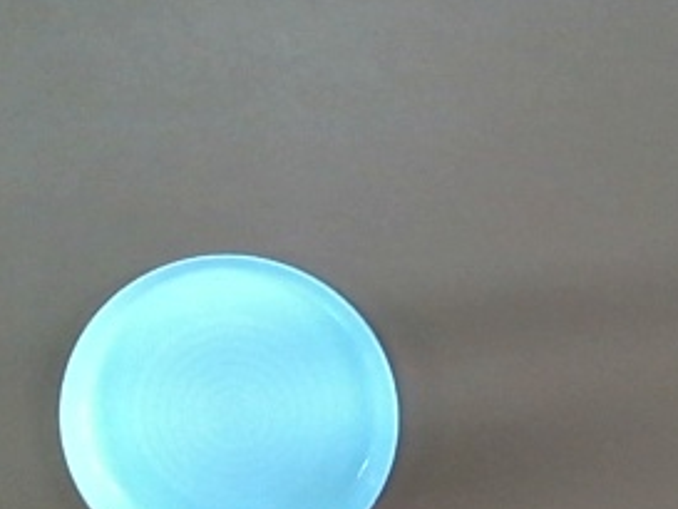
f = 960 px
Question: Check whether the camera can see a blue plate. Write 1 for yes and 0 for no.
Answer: 1

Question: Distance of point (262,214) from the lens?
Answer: It's roughly 53.8 centimeters from the lens.

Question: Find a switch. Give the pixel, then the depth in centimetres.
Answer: There isn't a switch in this view.

